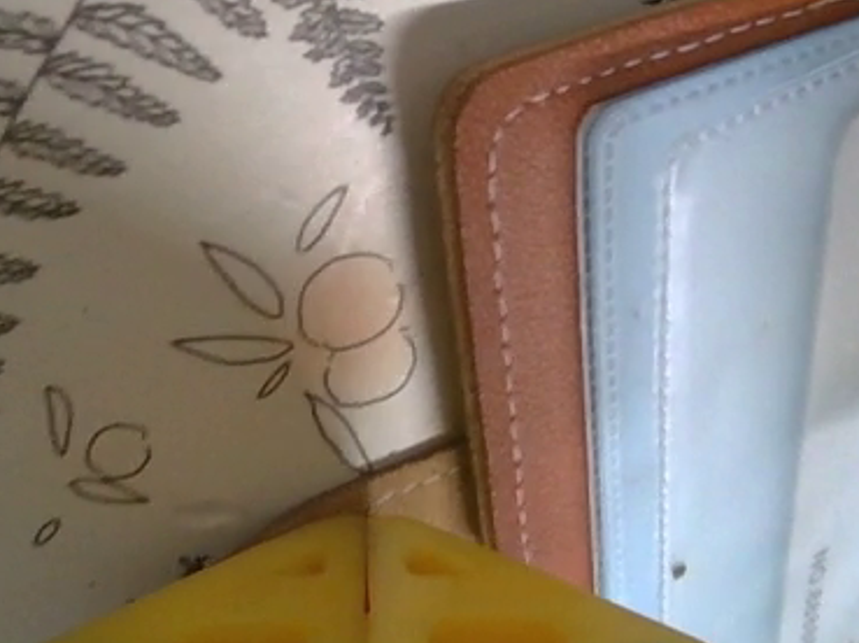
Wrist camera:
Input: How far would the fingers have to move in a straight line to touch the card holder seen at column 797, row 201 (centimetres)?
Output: 5.8 centimeters.
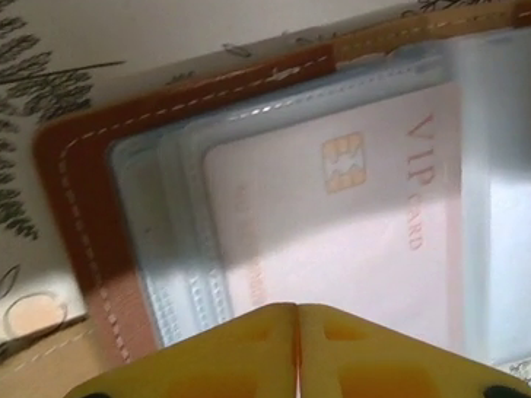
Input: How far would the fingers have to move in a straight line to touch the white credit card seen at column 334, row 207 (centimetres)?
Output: 2.8 centimeters.
